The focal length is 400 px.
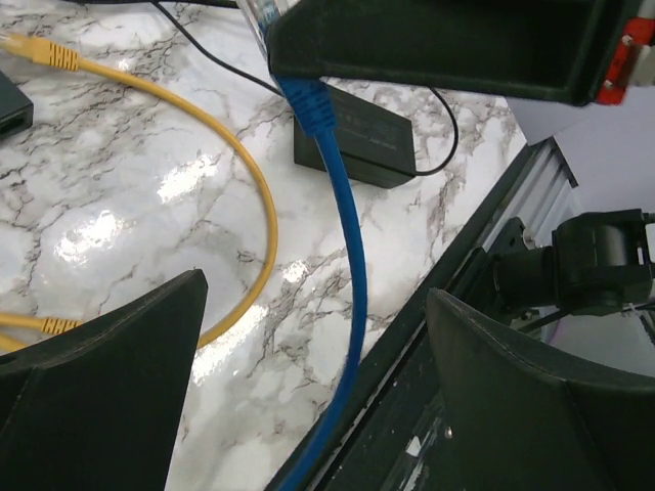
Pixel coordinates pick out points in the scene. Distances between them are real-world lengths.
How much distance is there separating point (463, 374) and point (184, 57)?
0.916 ft

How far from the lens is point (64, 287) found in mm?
211

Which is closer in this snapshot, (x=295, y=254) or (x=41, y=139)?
(x=41, y=139)

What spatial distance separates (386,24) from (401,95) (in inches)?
13.41

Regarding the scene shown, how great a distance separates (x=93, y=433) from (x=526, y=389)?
86 mm

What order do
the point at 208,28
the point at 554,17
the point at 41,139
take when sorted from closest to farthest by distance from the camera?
the point at 554,17
the point at 41,139
the point at 208,28

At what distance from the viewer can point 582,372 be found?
7.3 centimetres

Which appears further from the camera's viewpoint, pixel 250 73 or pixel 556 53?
pixel 250 73

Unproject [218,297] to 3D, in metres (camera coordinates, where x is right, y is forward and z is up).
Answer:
(-0.073, 0.260, -0.030)

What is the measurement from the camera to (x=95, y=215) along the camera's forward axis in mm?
227

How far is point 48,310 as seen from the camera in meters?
0.205

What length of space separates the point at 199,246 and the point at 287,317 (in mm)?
79

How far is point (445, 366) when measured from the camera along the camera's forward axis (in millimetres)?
123

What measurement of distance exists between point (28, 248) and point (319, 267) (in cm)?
18.5

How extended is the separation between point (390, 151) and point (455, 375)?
0.831ft

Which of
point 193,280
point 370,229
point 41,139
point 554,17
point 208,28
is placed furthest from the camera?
point 370,229

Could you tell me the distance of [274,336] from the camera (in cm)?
27.9

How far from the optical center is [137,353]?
97 mm

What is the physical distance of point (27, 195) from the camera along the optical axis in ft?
0.686

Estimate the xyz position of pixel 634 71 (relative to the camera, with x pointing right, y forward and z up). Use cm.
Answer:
(7.4, 9.7, 4.4)

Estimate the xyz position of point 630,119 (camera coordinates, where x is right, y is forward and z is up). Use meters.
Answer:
(0.415, 0.547, 0.181)

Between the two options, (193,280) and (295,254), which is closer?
(193,280)

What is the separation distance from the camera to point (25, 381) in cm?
6.4
